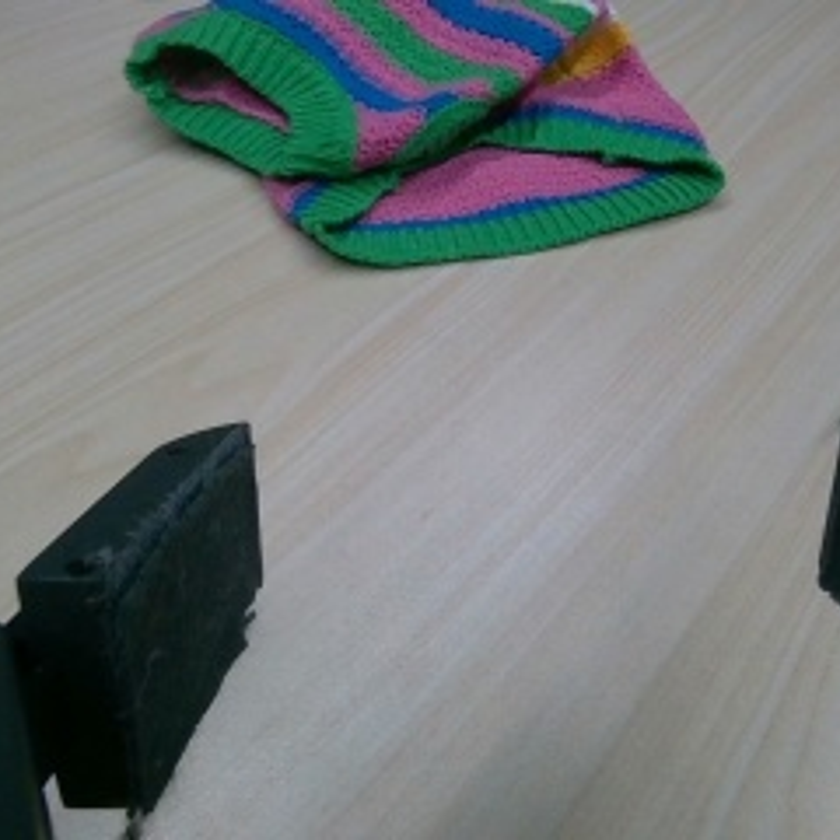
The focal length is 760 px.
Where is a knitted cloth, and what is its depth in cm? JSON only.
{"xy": [456, 131], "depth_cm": 27.6}
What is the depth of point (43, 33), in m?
0.382
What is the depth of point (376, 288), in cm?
24.5
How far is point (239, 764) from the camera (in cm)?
15.0
